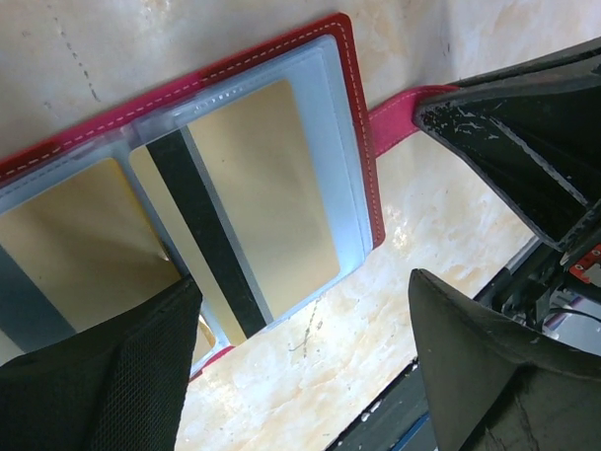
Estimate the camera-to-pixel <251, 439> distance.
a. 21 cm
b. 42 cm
a
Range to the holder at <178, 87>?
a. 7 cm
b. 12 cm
b
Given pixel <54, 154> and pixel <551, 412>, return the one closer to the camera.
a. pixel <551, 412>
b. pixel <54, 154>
a
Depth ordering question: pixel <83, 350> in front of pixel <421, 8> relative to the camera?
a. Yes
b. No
a
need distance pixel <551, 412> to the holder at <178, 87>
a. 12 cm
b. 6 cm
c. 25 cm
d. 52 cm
a
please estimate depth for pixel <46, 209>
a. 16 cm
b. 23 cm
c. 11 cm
c
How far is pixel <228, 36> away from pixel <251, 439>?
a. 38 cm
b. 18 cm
b
